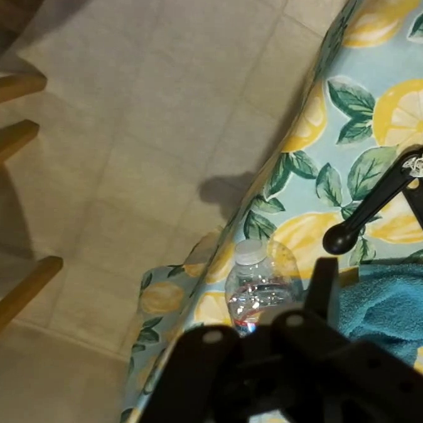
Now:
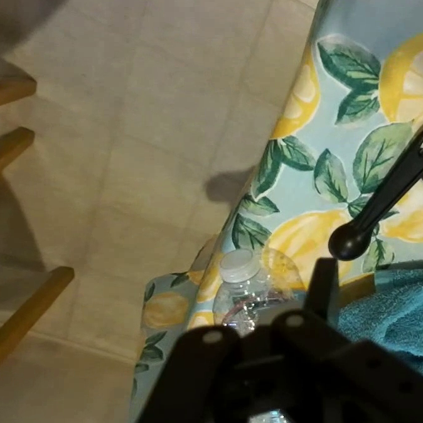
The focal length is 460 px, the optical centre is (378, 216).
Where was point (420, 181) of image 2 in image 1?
[400, 193]
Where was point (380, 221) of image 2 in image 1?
[366, 224]
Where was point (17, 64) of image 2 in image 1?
[30, 60]
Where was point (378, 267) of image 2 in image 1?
[362, 261]
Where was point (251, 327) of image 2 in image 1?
[256, 302]
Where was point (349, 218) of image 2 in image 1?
[341, 219]
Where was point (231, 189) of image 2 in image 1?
[225, 192]
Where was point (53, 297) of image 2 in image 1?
[41, 285]
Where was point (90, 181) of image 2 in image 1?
[88, 176]
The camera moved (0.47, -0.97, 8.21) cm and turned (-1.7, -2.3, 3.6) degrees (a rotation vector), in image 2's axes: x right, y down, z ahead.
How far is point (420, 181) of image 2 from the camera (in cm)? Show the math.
Same point in image 1: (400, 193)
Lens distortion: small
Without the rotation = (400, 193) rotated by (1.7, 2.3, -3.6) degrees = (417, 177)
Shift in y = 177 − 181 = -4 px, too small to triangulate
Depth by eye ≈ 33.4 cm
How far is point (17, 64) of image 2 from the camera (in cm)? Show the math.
Same point in image 1: (30, 60)
Lens distortion: small
Without the rotation = (30, 60) rotated by (1.7, 2.3, -3.6) degrees = (46, 71)
Shift in x = 46 − 17 = 29 px
Pixels from centre = 46 − 378 = -332 px
Depth = (focal length × move right − pixels from centre × move ahead) / shift = (460 × 0.47 − (-332) × 8.21) / 29 = (216.2 − (-2725.72)) / 29 = 2941.92 / 29 = 101.4 cm
